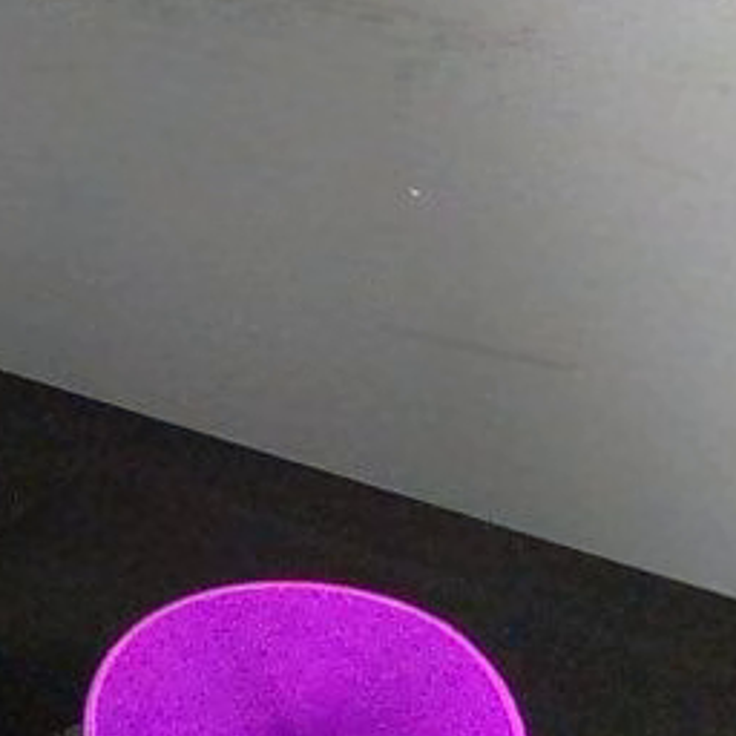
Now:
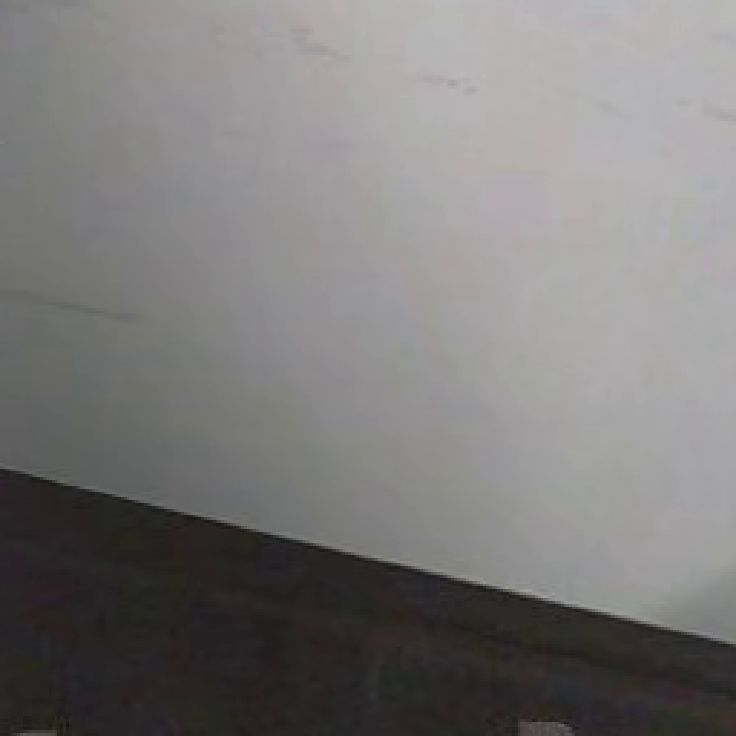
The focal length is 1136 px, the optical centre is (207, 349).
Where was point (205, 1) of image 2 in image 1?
[667, 36]
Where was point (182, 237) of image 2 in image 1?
[626, 283]
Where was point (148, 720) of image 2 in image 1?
out of view
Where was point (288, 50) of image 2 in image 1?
out of view
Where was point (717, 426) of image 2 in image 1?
out of view
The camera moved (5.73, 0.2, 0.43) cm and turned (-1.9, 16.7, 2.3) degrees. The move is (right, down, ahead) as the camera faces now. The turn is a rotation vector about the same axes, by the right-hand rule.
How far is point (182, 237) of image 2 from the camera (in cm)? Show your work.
In image 1: (626, 283)
Lens distortion: small
Without the rotation = (626, 283) rotated by (1.9, -16.7, -2.3) degrees = (275, 241)
Shift in x = 275 - 182 = 93 px
Pixels from centre = 275 - 207 = 68 px
Depth = (focal length × move right - pixels from centre × move ahead) / shift = (1136 × 5.73 - 68 × 0.43) / 93 = (6509.28 - 29.24) / 93 = 6480.04 / 93 = 69.7 cm
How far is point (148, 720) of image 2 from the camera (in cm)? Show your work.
In image 1: out of view, so can't triangulate
Estimated depth ≈ 32.0 cm
